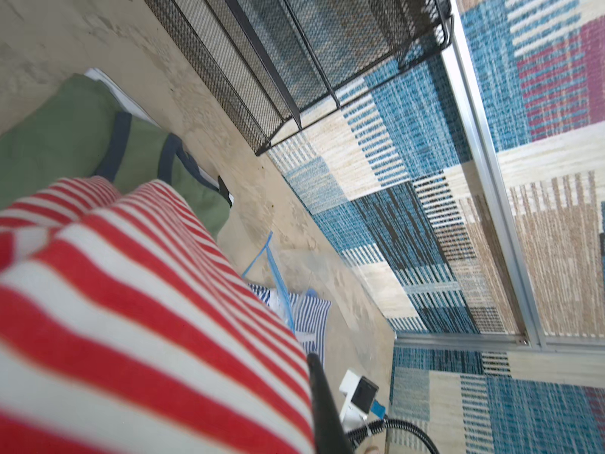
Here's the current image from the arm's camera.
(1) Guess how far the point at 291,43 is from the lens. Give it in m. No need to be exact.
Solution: ~0.42 m
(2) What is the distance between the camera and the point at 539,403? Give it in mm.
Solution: ~625 mm
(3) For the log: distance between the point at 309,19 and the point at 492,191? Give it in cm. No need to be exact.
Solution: ~41 cm
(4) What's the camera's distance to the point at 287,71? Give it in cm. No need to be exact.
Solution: ~45 cm
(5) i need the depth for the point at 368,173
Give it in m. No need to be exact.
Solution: ~0.54 m
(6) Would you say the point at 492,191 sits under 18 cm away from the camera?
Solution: no
